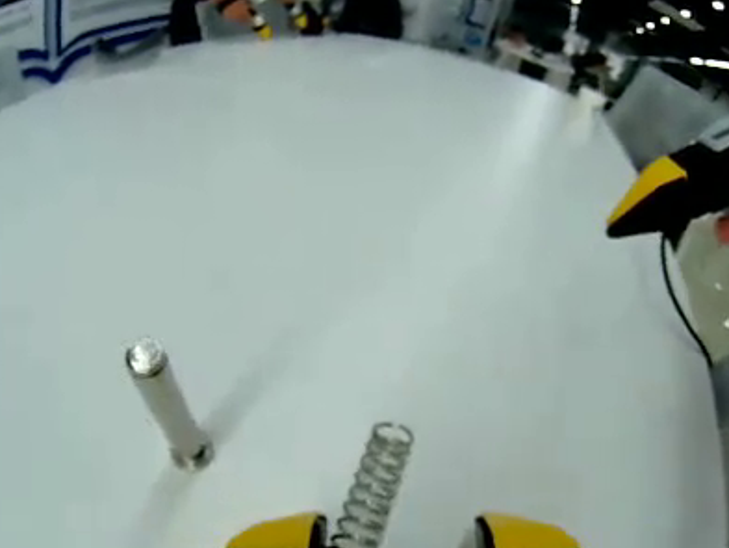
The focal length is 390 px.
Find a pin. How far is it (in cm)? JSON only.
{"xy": [167, 405], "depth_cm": 9.4}
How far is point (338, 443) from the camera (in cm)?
14.0
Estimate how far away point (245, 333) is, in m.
0.166
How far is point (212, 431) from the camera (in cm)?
13.2
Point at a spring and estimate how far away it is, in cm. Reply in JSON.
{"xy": [373, 491], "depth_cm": 13.0}
